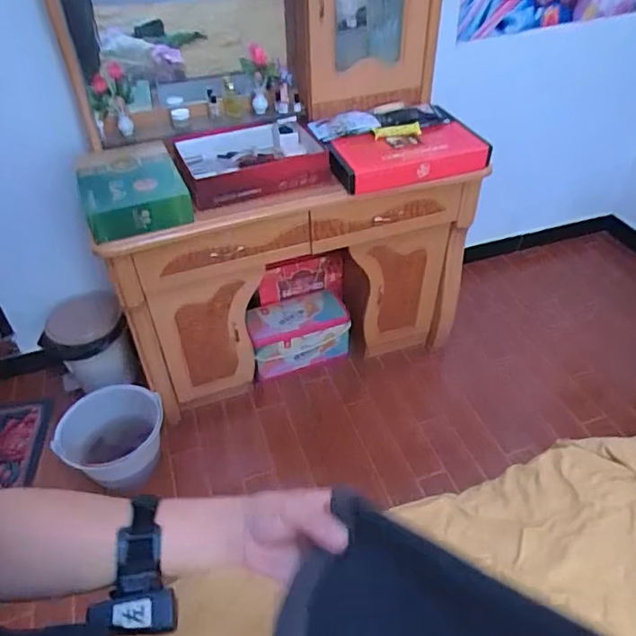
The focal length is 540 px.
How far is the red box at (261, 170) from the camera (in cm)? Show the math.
Edges: (181, 176), (322, 145)
Actual span ≈ 40.6 cm
Span in the image = √((322 - 181)² + (176 - 145)²) = 144 px
Depth = focal length × actual span / span in the image = 540 × 40.6 / 144 = 152.2 cm
